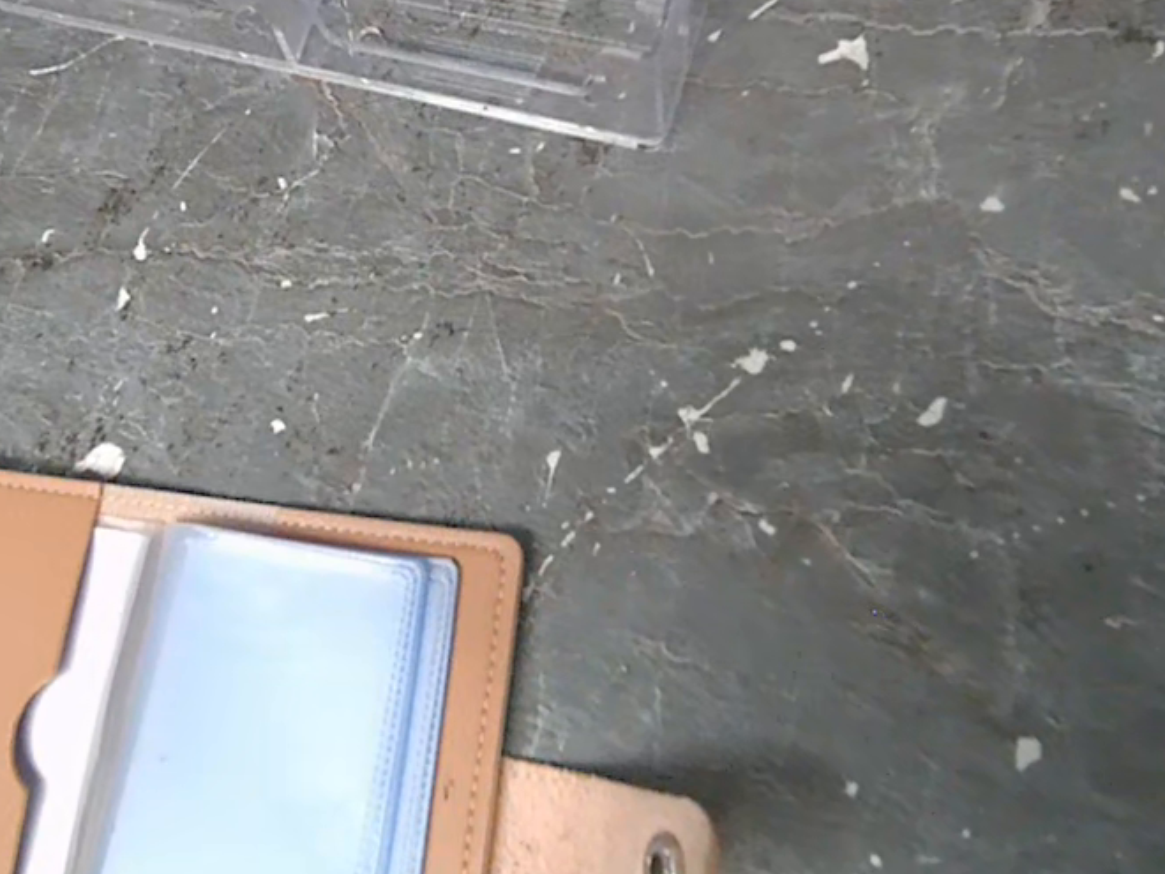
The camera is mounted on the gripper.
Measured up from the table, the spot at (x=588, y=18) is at 0.0 in.
